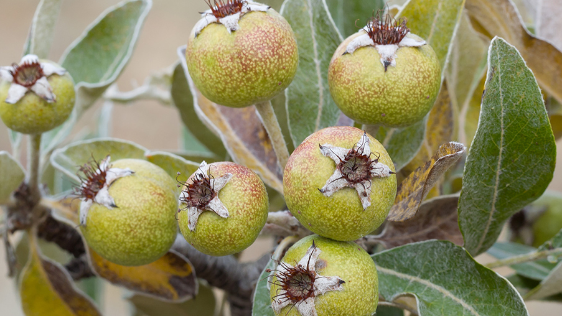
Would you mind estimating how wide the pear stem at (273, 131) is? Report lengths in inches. 0.1
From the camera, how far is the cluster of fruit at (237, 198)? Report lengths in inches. 8.0
